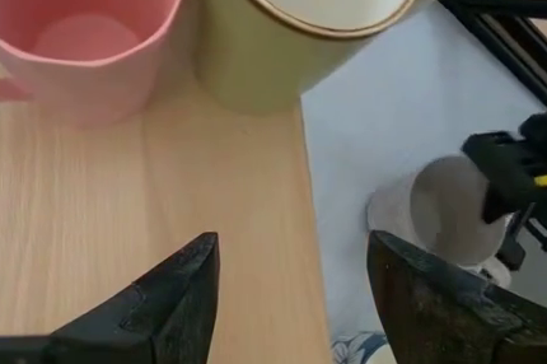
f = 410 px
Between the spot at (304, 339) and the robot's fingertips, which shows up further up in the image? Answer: the robot's fingertips
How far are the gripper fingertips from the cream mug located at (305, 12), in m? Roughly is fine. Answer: ~0.10 m
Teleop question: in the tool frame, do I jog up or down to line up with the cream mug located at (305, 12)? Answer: up
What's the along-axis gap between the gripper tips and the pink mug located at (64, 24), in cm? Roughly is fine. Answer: ~15 cm
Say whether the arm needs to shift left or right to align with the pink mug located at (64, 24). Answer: left
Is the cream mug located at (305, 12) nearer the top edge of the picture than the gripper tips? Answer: yes
